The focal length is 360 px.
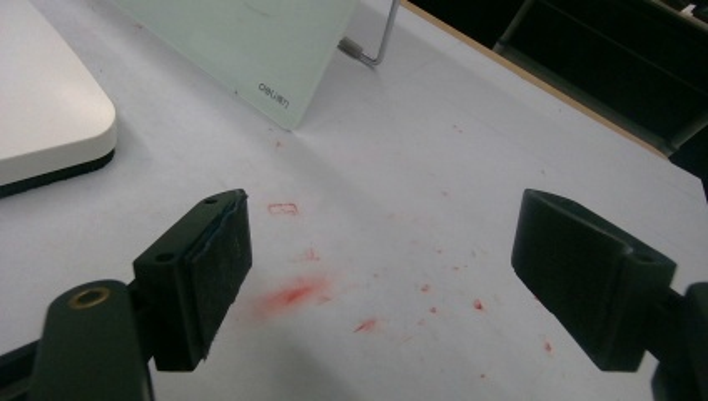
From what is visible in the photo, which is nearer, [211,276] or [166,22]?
[211,276]

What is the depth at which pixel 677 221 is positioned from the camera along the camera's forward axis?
297mm

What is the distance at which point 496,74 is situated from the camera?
1.245 feet

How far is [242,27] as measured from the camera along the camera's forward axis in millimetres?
204

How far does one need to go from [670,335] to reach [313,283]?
0.115 m

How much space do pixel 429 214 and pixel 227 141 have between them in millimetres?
116

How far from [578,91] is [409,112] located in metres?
1.369

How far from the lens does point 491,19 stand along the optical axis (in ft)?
4.524

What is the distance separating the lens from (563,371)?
164 millimetres

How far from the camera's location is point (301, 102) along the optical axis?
0.202 meters

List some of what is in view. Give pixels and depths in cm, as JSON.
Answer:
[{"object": "metal stand leg", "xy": [384, 42], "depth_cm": 27.6}]

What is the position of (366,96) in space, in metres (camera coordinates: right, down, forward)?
(0.010, -0.076, 0.265)

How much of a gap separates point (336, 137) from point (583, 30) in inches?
55.47

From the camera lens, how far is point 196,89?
8.26 inches

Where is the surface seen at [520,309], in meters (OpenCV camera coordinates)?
(0.083, 0.055, 0.180)

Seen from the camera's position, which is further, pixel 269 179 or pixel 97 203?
pixel 269 179

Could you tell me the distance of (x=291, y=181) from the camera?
186 millimetres
